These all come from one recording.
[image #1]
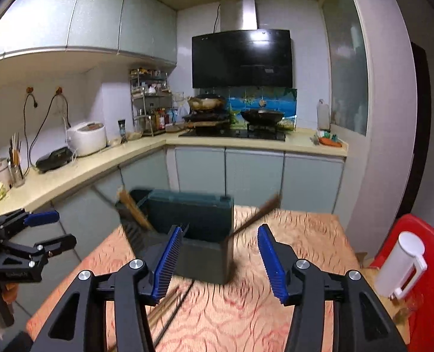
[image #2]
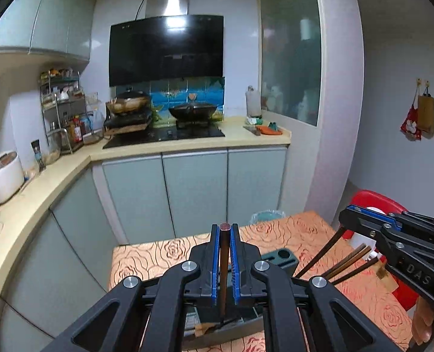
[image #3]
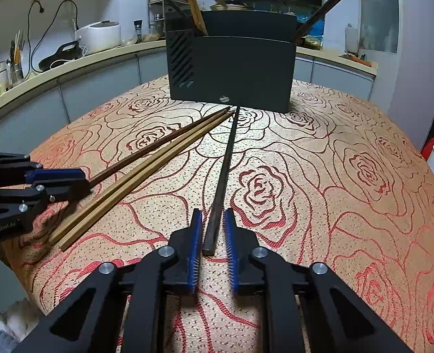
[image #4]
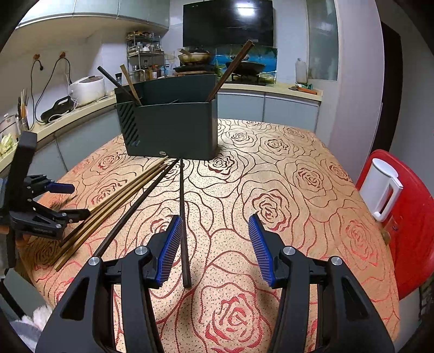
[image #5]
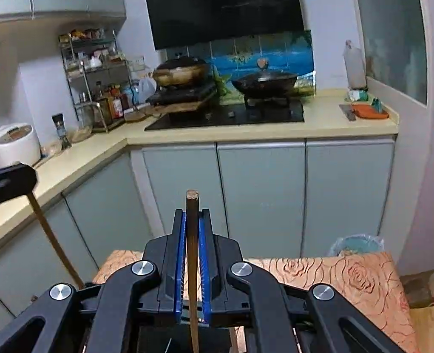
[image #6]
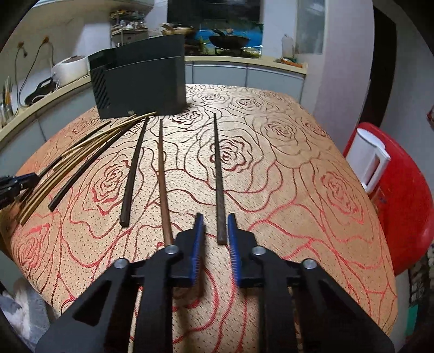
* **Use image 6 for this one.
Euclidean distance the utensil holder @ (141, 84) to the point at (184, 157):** 19cm
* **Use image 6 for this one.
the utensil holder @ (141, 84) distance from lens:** 26cm
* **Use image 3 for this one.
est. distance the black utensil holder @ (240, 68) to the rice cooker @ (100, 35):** 104cm
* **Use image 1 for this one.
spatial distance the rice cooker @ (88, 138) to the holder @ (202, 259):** 107cm
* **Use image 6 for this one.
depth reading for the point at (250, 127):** 26cm
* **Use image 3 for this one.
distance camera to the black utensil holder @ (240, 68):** 26cm
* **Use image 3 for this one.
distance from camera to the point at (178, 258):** 8cm
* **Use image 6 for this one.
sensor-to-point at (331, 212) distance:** 14cm
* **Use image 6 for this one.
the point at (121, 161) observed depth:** 19cm
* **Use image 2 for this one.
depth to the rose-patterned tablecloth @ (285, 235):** 49cm
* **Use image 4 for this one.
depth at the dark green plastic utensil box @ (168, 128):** 30cm
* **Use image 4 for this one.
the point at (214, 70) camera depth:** 131cm
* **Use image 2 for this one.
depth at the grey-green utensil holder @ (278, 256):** 24cm
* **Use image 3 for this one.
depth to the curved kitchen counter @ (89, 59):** 51cm
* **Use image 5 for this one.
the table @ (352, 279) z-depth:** 44cm
